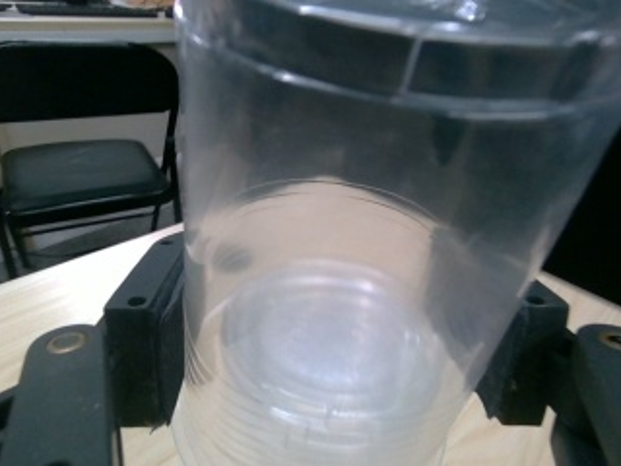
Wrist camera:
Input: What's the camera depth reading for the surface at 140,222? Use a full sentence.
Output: The distance from the camera to the surface at 140,222 is 144.3 centimeters.
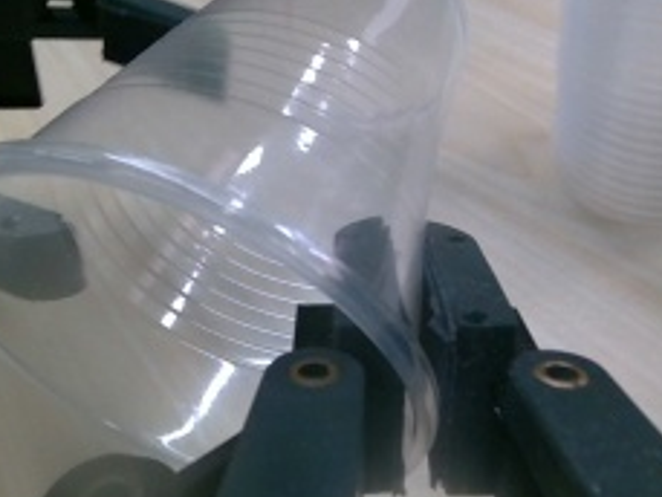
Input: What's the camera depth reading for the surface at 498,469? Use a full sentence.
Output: The distance from the camera to the surface at 498,469 is 8.1 centimeters.
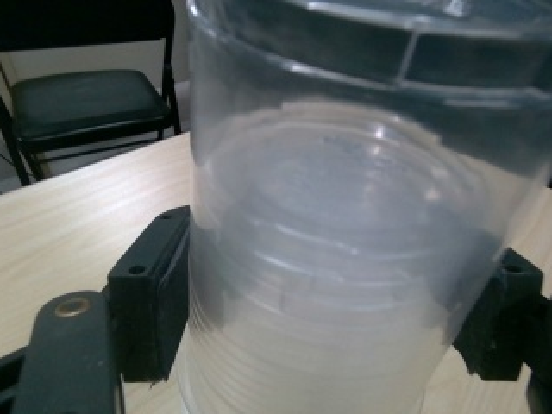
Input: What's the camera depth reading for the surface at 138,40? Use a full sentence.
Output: The distance from the camera to the surface at 138,40 is 87.1 centimeters.
